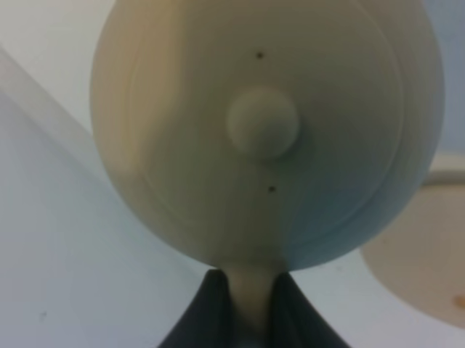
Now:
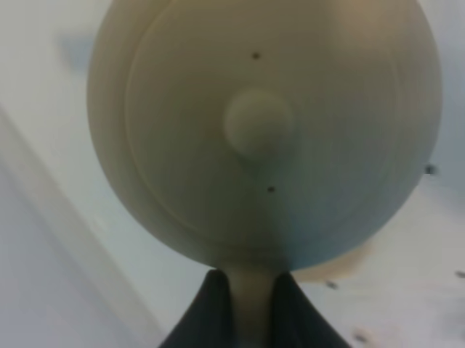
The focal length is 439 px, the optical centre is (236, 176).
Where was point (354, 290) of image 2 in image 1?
out of view
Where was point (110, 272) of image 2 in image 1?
hidden
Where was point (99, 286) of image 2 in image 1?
hidden
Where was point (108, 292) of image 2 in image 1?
hidden
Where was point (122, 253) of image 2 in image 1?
hidden
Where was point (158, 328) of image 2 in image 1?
out of view
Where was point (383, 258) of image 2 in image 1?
out of view
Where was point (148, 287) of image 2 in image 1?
hidden
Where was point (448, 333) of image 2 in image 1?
out of view
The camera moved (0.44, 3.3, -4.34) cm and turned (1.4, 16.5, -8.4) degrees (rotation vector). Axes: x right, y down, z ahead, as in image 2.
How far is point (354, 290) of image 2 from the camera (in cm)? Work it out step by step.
In image 1: out of view, so can't triangulate
Estimated depth ≈ 32.3 cm
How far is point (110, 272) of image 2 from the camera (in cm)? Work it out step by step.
In image 1: hidden, so can't triangulate
Estimated depth ≈ 39.6 cm
